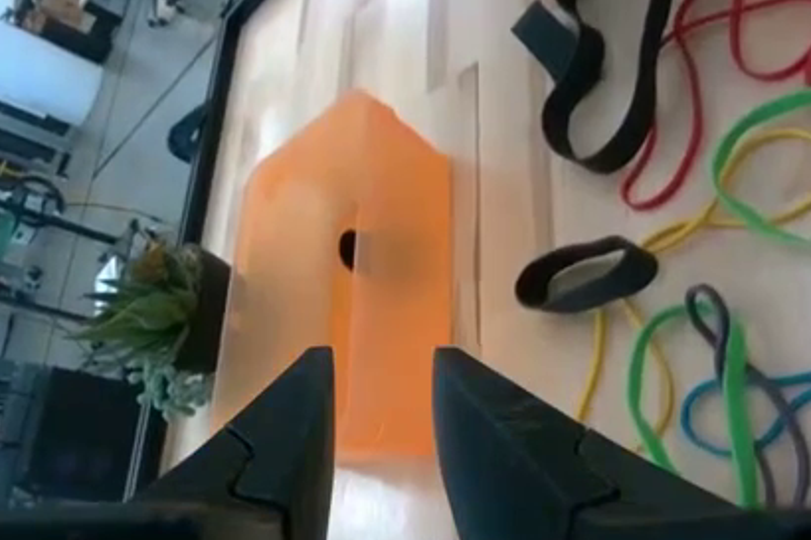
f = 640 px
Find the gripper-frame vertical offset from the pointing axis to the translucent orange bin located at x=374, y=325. down 0.067 m
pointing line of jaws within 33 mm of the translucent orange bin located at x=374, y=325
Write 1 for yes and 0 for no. 0
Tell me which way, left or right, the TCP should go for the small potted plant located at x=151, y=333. left
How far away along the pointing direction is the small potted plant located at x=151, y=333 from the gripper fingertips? 0.292 m
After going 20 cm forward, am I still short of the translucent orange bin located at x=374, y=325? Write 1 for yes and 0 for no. 0
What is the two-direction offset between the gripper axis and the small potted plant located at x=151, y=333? left 0.129 m; down 0.136 m
